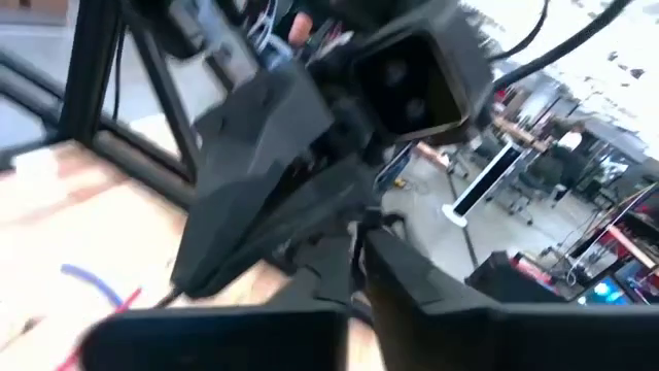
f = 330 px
[INFO] pixel column 42, row 196 camera range: 1.2 ft
[INFO] further back: pixel column 541, row 283 or pixel column 568, row 241: Pixel column 568, row 241
[INFO] far object pixel column 139, row 283 vs pixel column 602, row 106: Pixel column 602, row 106
[INFO] estimated depth of pixel column 566, row 175: 14.0 ft
